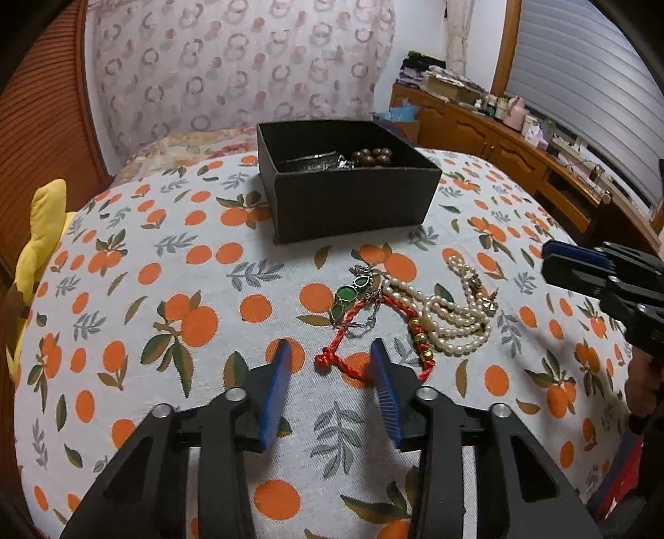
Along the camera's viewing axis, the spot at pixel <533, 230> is twenty-five centimetres out.
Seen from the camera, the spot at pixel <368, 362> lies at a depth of thirteen centimetres.
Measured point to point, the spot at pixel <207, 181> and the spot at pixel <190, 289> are fifteen centimetres apart.
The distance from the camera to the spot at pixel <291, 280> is sixteen centimetres.
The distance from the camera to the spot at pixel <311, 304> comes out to fifteen centimetres.
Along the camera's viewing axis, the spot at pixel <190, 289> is fifteen centimetres out.
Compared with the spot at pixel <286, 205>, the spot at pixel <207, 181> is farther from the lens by eight centimetres.
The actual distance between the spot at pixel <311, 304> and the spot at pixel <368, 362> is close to five centimetres.
